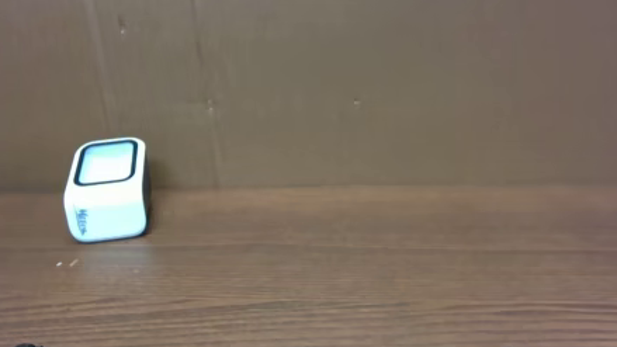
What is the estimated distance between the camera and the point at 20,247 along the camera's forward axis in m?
0.51

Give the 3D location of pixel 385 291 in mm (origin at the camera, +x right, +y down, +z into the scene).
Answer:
(69, 107, 412)

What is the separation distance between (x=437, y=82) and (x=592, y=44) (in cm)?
17.0

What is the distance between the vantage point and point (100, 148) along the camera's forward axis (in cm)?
55.8

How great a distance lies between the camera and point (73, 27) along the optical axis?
57.5 centimetres

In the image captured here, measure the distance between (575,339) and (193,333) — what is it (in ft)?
0.97

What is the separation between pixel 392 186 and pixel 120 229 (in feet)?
1.16

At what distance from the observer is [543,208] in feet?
1.80

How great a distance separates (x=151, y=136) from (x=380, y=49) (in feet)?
1.07

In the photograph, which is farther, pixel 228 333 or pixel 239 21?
pixel 239 21

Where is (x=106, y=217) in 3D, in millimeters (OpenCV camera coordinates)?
(-230, 49, 499)

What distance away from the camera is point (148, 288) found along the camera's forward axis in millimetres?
425

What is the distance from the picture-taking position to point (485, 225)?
519mm

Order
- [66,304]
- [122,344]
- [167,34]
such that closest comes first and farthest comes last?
[122,344]
[66,304]
[167,34]

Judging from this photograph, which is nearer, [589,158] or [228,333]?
[228,333]

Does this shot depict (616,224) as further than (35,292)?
Yes

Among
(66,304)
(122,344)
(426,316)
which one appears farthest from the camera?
(66,304)

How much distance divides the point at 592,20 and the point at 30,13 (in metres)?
0.68

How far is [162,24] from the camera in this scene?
0.57 metres

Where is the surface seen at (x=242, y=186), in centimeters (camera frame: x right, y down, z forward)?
(-9.5, 1.8, 64.5)

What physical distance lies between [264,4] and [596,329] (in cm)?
46.5

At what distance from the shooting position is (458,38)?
0.56 metres

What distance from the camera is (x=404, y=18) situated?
0.55m
